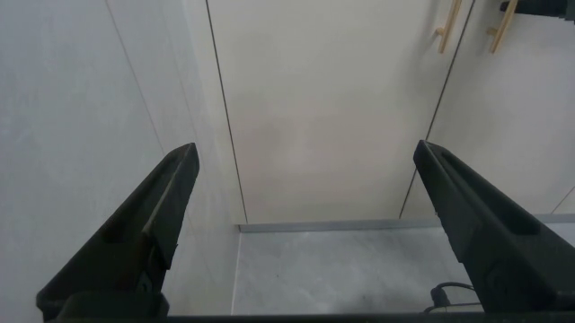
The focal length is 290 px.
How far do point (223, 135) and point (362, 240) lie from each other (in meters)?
0.52

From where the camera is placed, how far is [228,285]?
689mm

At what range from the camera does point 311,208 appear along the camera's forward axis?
770 mm

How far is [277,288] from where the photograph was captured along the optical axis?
2.447 ft

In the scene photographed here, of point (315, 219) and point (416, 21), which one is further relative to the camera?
point (315, 219)

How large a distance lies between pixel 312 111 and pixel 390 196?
1.082ft

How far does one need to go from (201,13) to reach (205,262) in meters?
0.41

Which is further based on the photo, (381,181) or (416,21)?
(381,181)

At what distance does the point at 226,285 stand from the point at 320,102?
0.46 metres

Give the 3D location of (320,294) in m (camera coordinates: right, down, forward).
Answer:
(0.083, 0.326, 0.732)

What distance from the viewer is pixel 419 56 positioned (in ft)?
1.66

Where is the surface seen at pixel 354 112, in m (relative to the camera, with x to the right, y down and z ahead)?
(0.132, -0.104, 0.575)

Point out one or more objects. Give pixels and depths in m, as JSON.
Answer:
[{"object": "floor", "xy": [340, 269], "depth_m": 0.785}]

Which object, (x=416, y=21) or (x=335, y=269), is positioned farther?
(x=335, y=269)

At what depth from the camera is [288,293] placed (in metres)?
0.73

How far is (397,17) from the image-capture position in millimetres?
461

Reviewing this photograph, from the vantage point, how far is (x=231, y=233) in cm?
72.8

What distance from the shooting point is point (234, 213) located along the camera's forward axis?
74.2 centimetres
